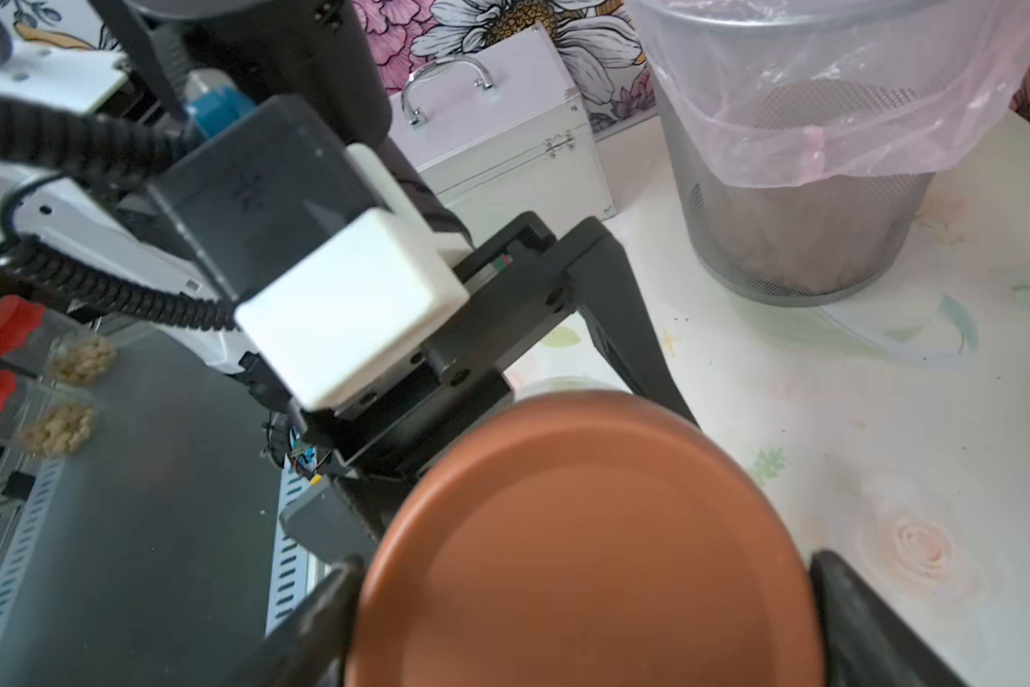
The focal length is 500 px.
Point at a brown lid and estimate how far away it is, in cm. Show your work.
Location: (586, 576)
Endpoints: (377, 554), (798, 554)
Size in the image = 798 − 377 = 421 px
True size ≈ 6.5 cm
Depth = focal length × true size ÷ size in the image = 500 × 6.5 ÷ 421 = 7.7 cm
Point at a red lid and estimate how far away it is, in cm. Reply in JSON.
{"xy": [8, 322], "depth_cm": 59.7}
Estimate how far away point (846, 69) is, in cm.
26.3
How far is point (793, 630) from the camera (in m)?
0.07
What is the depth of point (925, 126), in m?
0.30
